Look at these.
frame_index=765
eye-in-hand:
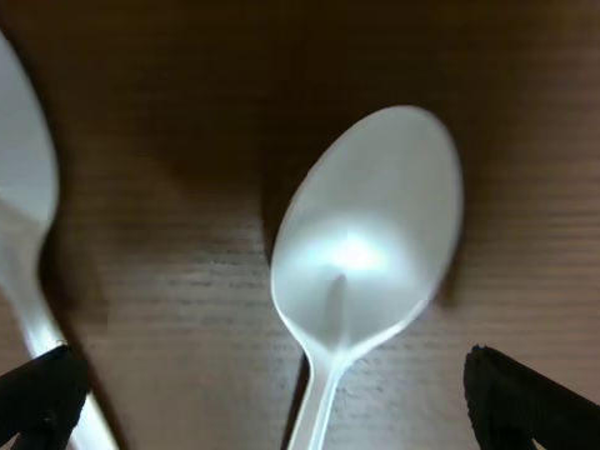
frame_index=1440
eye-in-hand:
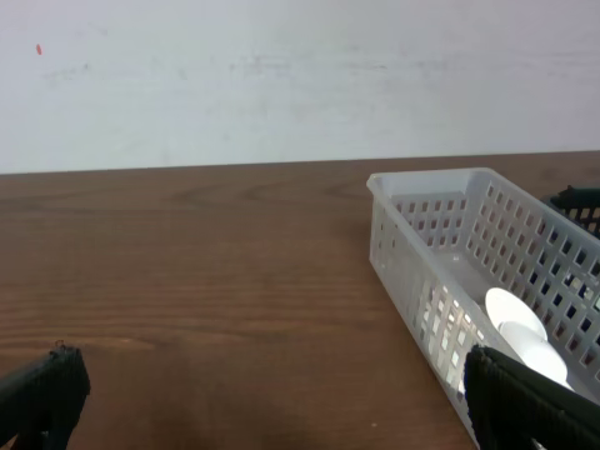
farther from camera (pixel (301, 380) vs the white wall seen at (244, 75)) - The white wall seen at (244, 75)
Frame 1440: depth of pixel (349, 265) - 415 mm
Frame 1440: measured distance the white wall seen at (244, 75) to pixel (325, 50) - 113 mm
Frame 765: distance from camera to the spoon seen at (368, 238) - 90 mm
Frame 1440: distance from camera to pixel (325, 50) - 543 mm
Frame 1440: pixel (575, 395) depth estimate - 72 mm
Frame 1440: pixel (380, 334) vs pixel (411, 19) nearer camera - Pixel (380, 334)
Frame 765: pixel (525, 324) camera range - 114 mm
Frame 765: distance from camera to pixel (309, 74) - 82 mm
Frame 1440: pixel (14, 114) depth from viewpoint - 514 mm
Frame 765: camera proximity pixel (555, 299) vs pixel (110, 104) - Pixel (110, 104)
